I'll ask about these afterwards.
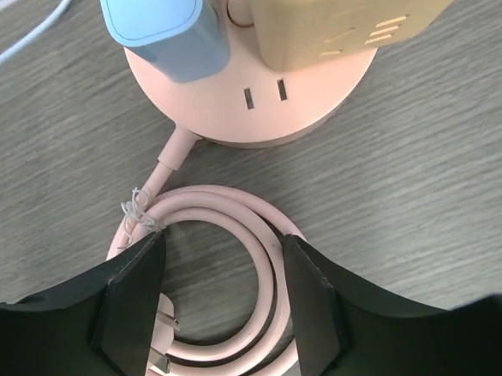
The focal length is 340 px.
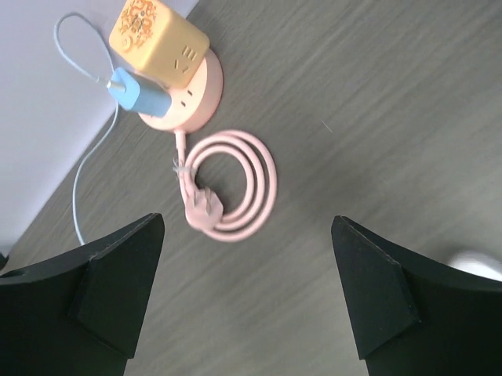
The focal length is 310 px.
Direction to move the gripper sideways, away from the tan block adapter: right.
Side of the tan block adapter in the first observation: right.
